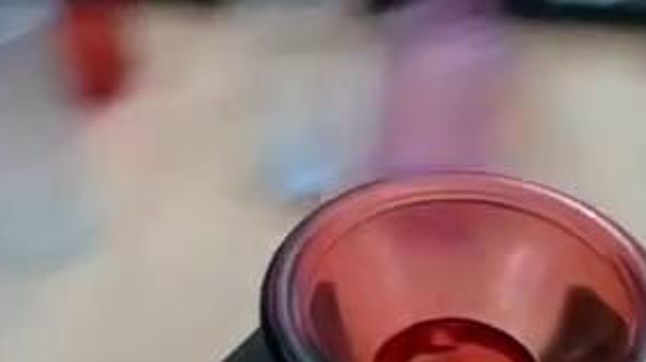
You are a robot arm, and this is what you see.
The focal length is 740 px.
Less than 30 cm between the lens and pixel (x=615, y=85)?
No.
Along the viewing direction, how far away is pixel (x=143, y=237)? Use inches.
~14.3 in.
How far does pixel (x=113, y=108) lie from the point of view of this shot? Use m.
~0.439 m.
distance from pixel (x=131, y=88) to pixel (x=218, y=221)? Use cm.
~12.8 cm.
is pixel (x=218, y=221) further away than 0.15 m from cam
Yes.
